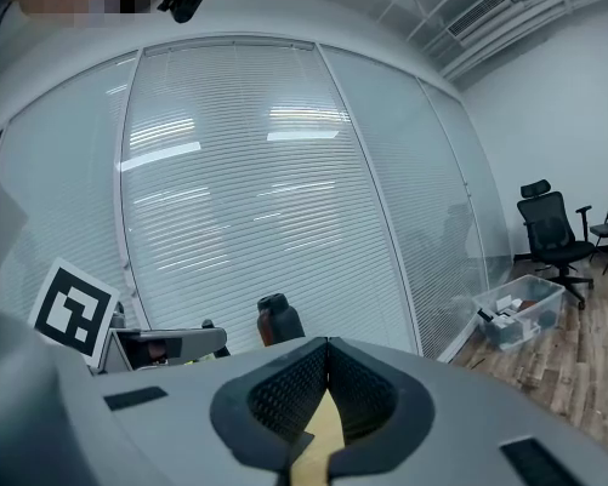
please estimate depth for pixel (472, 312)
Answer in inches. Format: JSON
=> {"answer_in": 40.9}
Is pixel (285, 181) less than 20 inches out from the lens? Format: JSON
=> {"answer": false}
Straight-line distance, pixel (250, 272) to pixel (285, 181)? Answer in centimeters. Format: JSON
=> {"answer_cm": 38.6}
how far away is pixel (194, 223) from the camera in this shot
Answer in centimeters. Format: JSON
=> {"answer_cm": 62.5}
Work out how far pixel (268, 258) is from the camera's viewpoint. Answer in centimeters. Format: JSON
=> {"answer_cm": 68.2}
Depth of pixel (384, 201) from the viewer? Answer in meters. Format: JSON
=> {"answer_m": 0.853}
